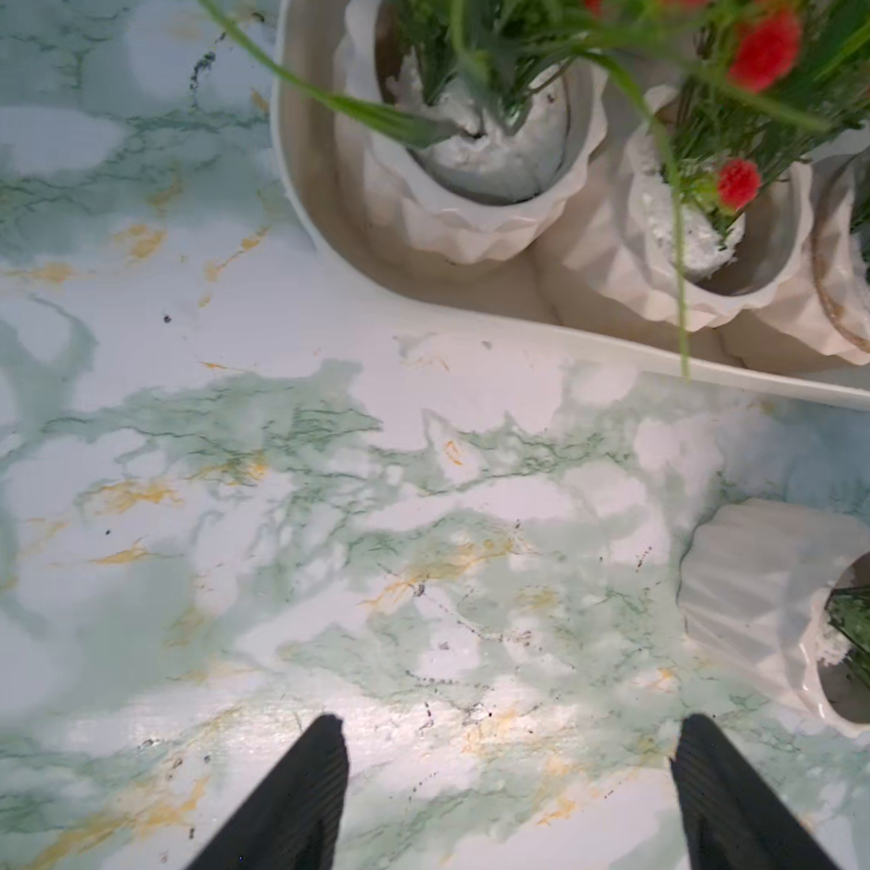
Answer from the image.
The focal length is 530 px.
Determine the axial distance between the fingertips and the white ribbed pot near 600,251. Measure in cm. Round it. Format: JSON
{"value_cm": 15}

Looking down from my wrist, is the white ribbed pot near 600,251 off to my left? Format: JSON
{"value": false}

